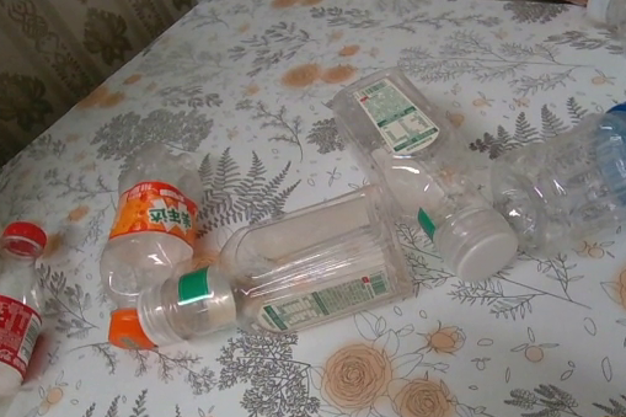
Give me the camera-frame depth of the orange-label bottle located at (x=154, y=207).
33 cm
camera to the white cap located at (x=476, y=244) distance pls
26 cm
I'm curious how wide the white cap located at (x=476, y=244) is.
4 cm
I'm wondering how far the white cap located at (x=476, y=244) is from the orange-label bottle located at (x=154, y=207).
22 cm
